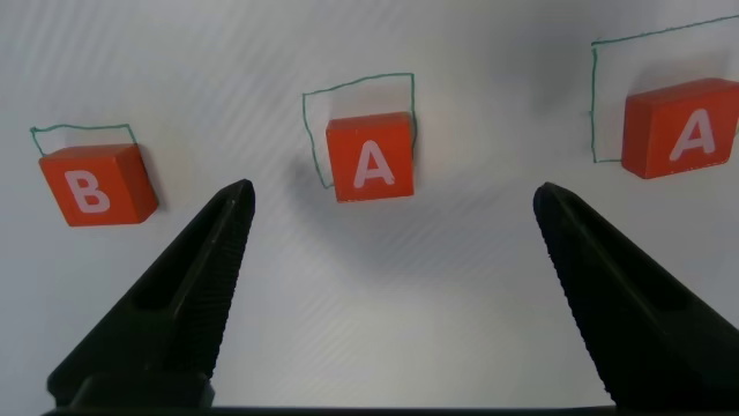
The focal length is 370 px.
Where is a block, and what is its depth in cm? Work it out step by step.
Pixel: (370, 157)
Opposite edges: (330, 161), (412, 153)
Apparent size = sqrt((412 - 330)^2 + (161 - 153)^2) = 82 px
Physical size: about 2.9 cm
Distance from the camera = focal length * physical size / apparent size = 370 * 2.9 / 82 = 13.1 cm
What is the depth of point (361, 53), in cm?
13.2
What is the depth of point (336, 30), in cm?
12.9
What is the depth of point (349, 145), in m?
0.132
